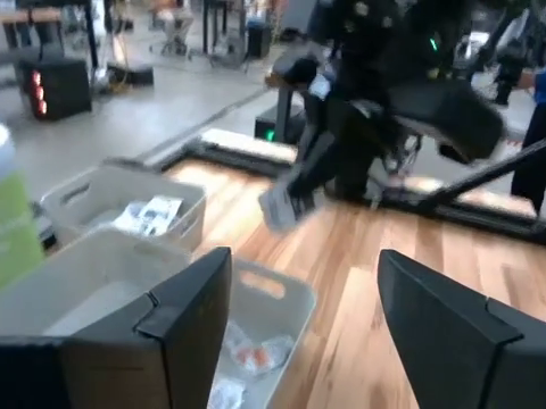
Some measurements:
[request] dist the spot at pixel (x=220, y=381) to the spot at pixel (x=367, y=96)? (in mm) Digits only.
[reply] 298
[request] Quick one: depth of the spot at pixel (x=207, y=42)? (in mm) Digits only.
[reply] 5124
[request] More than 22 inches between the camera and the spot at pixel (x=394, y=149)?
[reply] no
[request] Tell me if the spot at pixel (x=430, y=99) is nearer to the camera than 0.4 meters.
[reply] yes
